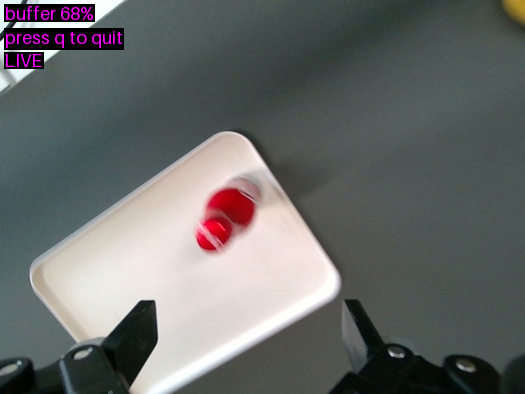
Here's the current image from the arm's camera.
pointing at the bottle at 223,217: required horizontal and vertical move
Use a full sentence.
To point right at the bottle at 223,217, I need to shift 3.3 centimeters left and 1.3 centimeters up.

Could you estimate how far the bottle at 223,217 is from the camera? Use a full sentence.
From where the picture was taken, the bottle at 223,217 is about 31.2 centimeters away.

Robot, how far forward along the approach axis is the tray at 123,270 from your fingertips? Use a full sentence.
To be level with the tray at 123,270, the gripper must still advance 28.0 centimeters.

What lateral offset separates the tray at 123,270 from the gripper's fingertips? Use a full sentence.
Relative to the jaws, the side-to-side position of the tray at 123,270 is 19.3 centimeters left.

